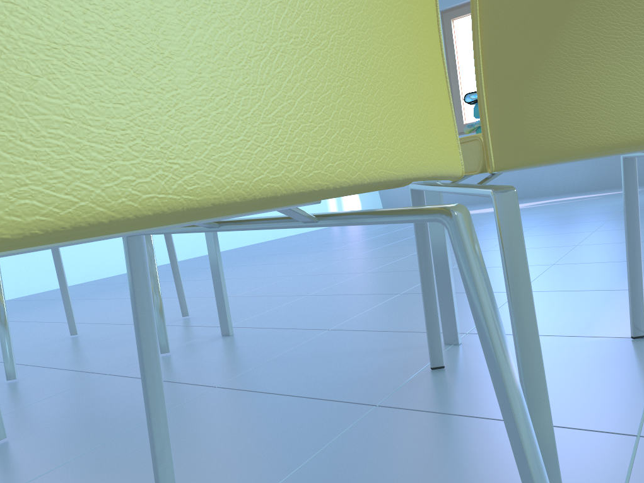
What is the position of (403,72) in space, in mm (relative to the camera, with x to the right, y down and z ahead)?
(41, -85, 281)

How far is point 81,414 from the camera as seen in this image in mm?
1021

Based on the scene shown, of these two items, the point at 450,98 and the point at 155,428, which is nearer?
the point at 450,98

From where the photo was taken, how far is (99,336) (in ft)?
5.65

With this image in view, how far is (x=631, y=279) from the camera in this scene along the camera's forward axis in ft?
3.17

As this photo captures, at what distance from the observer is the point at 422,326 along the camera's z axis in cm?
128

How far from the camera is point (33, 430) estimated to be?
0.97m

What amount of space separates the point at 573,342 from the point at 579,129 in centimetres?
61

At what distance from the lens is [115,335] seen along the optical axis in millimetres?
1707

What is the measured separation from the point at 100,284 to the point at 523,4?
3.13 metres

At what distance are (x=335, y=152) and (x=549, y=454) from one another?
44 centimetres

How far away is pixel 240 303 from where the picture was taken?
1.93m

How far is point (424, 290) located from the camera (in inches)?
37.6

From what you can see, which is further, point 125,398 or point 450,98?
point 125,398

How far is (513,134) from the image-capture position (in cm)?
54

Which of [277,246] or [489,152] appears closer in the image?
[489,152]

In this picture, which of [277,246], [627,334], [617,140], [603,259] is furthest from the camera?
[277,246]

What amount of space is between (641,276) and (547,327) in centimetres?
22

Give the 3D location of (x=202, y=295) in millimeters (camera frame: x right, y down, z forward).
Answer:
(-480, 217, 2250)

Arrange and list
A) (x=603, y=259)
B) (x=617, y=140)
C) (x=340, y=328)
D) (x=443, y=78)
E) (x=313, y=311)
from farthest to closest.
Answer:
1. (x=603, y=259)
2. (x=313, y=311)
3. (x=340, y=328)
4. (x=617, y=140)
5. (x=443, y=78)

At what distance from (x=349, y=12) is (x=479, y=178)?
564cm

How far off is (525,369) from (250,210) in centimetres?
39

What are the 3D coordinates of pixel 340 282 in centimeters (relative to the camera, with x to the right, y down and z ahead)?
(7, 15, 207)
